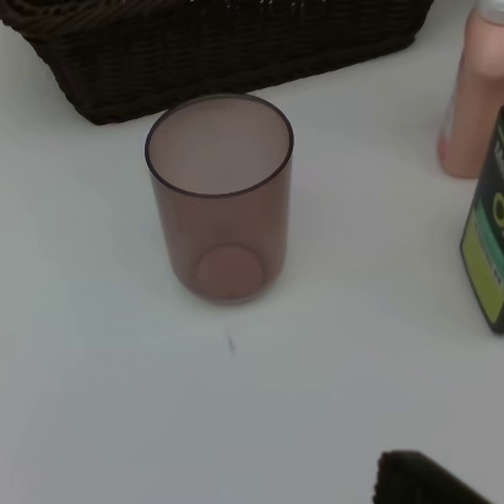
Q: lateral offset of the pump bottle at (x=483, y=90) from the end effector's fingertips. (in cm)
Right by 17.1 centimetres.
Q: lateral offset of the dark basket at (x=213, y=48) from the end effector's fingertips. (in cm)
Right by 4.0 centimetres.
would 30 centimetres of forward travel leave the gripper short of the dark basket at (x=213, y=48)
Yes.
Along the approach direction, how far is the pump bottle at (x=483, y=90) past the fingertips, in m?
Around 0.291 metres.
